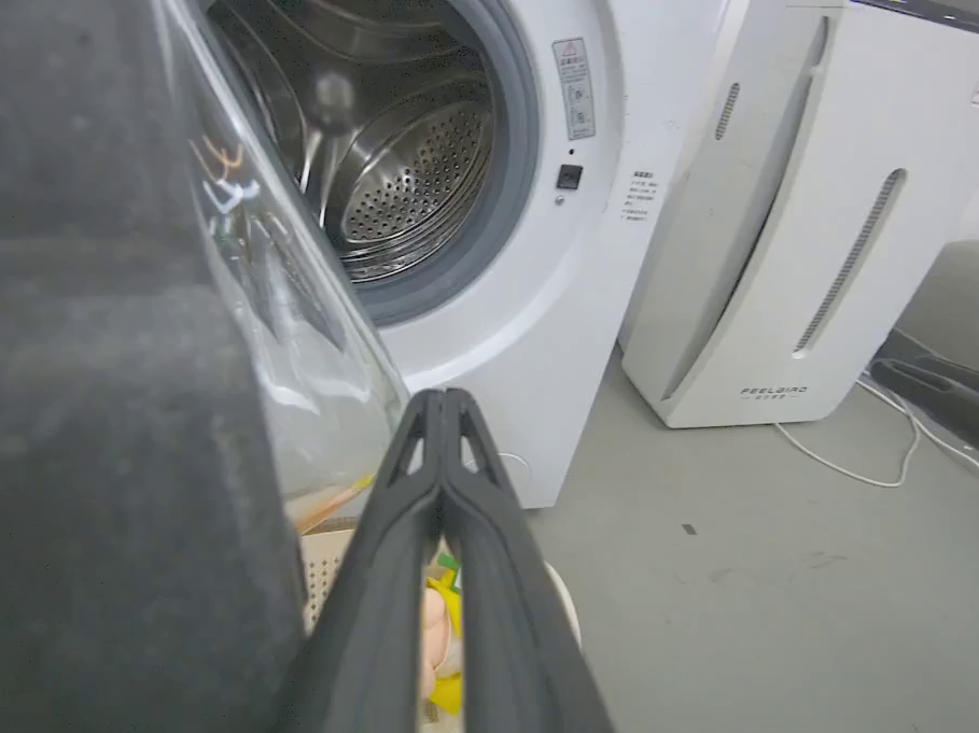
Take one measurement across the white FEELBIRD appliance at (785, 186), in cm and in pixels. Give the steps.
True size ~ 41.0 cm
Edges: (699, 150), (940, 251)
Size in the image = sqrt((940 - 699)**2 + (251 - 150)**2) = 261 px
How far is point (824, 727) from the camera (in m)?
0.568
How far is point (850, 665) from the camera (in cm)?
63.2
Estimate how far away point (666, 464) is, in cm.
90.8
